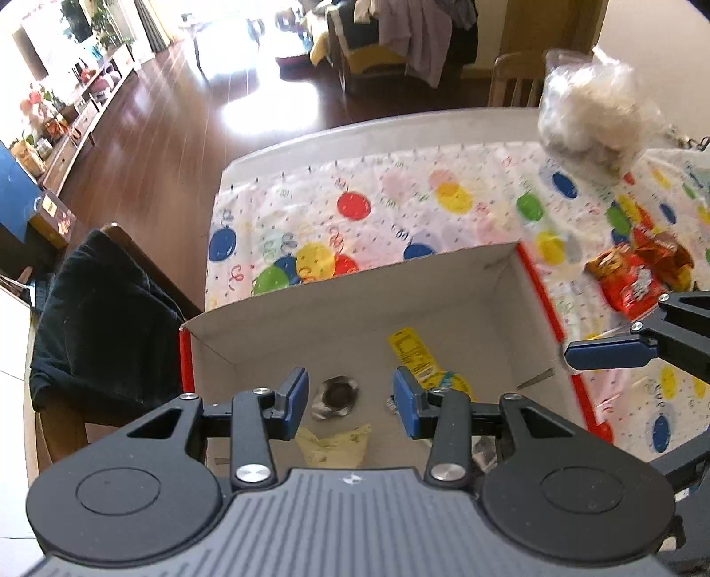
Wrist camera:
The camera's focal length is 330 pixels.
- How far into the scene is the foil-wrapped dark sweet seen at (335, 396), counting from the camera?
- The camera is 30.0 centimetres from the foil-wrapped dark sweet seen at (335, 396).
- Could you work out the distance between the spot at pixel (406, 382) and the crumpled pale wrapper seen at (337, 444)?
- ~16.2 centimetres
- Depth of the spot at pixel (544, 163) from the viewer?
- The spot at pixel (544, 163) sits about 42.2 centimetres away.
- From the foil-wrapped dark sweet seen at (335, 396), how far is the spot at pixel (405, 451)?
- 8.2 centimetres
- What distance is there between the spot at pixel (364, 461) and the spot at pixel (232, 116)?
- Close to 217.1 centimetres.
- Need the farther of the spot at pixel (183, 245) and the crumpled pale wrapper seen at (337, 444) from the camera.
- The more distant is the spot at pixel (183, 245).
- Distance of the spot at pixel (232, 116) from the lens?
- The camera is 182.4 centimetres from the spot at pixel (232, 116).
